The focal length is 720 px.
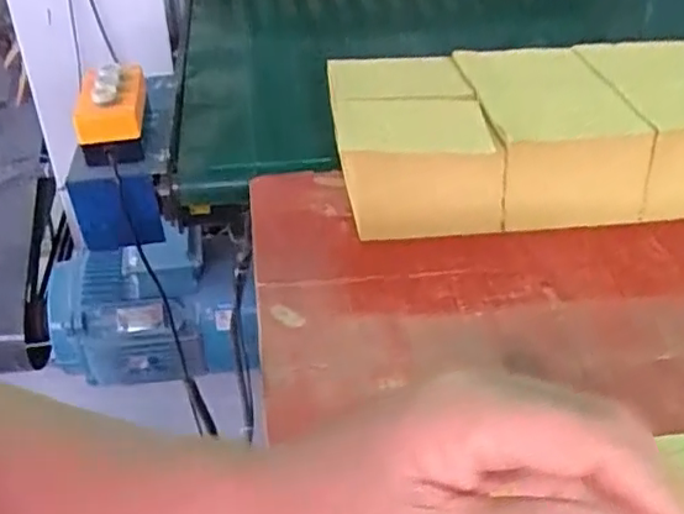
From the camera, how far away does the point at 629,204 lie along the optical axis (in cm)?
80.8

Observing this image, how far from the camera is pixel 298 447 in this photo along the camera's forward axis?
0.248 m

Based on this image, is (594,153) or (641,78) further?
(641,78)

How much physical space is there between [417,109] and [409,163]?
5.03 inches

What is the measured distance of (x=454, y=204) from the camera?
2.525 ft

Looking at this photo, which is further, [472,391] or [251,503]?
[251,503]

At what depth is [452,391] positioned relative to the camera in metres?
0.217

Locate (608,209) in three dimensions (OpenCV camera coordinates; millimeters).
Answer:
(301, -54, 809)

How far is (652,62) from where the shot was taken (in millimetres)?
908

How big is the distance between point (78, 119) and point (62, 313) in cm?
74.8

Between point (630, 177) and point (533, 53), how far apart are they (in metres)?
0.236

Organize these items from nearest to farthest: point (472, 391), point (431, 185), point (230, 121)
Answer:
point (472, 391) < point (431, 185) < point (230, 121)

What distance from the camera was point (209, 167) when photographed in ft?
2.972

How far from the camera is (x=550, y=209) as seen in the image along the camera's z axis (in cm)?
80.0

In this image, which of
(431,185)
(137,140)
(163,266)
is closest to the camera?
(431,185)

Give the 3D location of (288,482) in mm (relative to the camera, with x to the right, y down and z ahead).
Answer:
(-18, 76, 242)

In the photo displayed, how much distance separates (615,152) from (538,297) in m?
0.199

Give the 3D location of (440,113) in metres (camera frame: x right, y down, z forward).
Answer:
(0.112, -0.165, 0.821)

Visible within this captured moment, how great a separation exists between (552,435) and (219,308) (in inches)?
48.78

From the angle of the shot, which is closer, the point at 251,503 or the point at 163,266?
the point at 251,503

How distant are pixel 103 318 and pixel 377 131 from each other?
0.854 m

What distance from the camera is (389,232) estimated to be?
0.787 metres

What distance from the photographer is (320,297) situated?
28.85 inches
